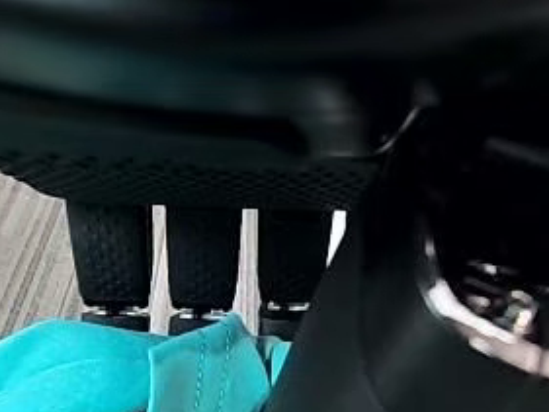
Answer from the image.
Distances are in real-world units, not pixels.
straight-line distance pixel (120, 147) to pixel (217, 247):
63 mm.
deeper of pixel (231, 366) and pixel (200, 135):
Pixel (231, 366).
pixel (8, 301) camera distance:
705 mm.
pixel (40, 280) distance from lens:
757 mm.
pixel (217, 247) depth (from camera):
131 mm.
